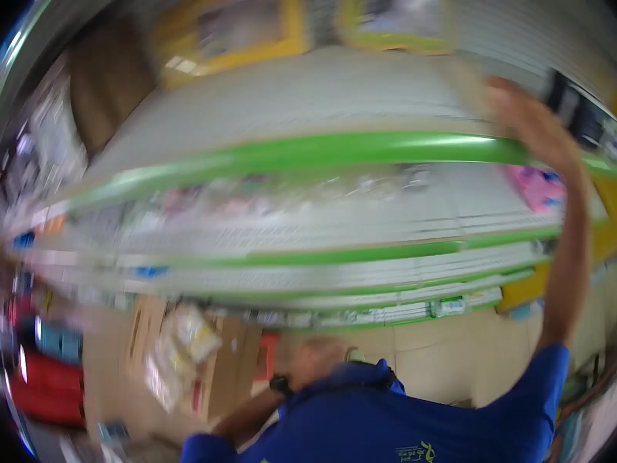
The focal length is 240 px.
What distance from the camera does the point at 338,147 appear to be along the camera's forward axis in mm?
429

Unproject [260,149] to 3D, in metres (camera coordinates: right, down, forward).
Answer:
(-0.096, -0.160, 0.440)

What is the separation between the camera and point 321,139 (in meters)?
0.423

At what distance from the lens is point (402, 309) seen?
53.22 inches

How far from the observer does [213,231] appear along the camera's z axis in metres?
0.520

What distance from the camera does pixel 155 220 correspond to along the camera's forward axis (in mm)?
558

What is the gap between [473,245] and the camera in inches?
17.05

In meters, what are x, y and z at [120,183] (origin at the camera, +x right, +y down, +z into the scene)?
(-0.488, -0.121, 0.459)

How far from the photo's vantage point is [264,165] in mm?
453

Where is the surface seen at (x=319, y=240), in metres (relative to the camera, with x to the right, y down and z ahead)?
(0.023, 0.019, 0.487)

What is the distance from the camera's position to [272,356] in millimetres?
1377

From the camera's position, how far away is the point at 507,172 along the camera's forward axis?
1.460ft
